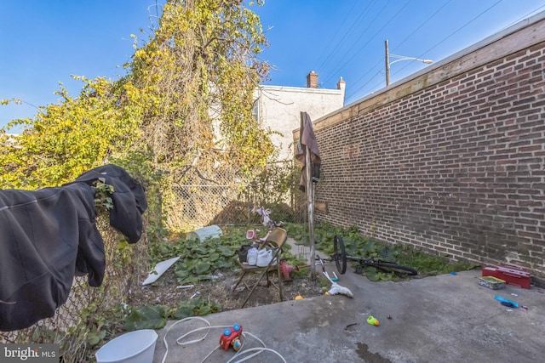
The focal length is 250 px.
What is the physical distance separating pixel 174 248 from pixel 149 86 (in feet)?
13.8

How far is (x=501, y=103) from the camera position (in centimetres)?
352

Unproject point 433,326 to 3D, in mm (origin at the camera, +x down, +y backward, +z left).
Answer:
(1337, -2332, -1481)

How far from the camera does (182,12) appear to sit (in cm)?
679

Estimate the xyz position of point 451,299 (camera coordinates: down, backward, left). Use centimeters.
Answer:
(132, -284, -201)

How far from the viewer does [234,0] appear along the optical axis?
7.38 meters

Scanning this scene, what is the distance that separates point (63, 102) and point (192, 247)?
13.9 feet

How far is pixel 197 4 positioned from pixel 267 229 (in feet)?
21.2

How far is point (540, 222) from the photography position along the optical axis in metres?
3.11

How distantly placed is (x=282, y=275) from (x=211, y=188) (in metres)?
4.51

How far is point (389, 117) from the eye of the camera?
5371mm

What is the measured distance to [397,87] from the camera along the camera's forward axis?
5.22 metres

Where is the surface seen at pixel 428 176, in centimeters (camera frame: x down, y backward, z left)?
(-9, -450, -277)

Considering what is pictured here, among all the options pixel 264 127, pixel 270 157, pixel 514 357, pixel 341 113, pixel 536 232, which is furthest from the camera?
pixel 264 127

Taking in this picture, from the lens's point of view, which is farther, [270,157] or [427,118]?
[270,157]

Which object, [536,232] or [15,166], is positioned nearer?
[536,232]

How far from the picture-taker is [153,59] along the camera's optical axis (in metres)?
6.69

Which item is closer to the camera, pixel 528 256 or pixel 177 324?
pixel 177 324

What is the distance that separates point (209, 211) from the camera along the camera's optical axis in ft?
25.0

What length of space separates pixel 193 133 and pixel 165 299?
15.9 ft

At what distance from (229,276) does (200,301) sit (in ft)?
4.09

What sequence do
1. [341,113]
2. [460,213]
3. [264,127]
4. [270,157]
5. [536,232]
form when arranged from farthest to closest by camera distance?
[264,127]
[270,157]
[341,113]
[460,213]
[536,232]

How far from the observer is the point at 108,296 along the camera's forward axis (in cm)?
228
